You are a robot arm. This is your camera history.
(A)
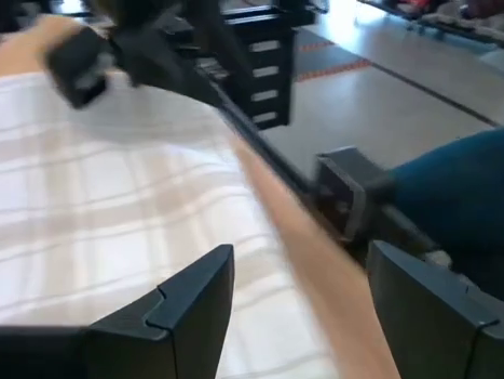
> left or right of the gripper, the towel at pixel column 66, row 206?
Left
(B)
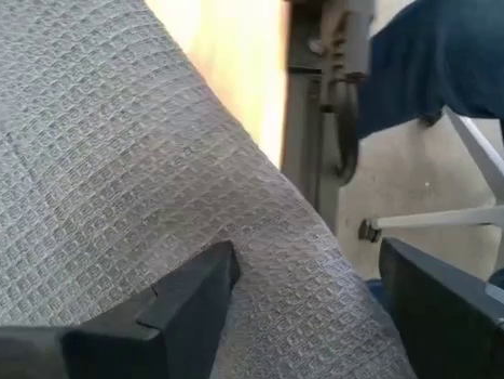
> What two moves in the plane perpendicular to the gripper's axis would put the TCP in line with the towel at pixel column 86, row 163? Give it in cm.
Left 6.4 cm, up 3.1 cm
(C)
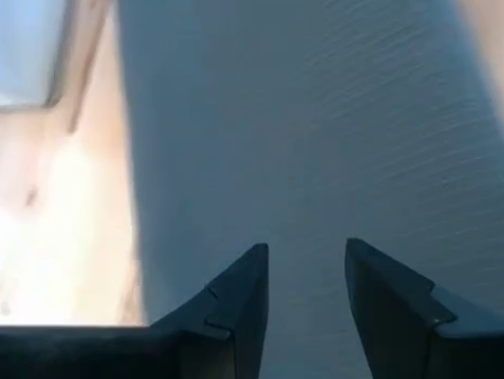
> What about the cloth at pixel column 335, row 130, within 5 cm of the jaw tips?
No
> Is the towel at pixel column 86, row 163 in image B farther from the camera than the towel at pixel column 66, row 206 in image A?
No
